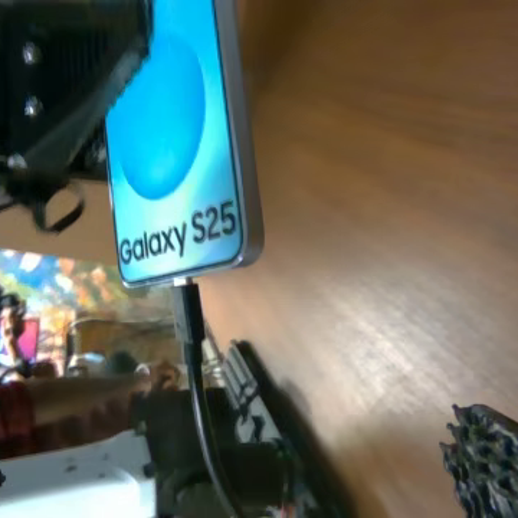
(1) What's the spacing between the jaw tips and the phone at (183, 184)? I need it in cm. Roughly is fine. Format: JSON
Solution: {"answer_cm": 8}
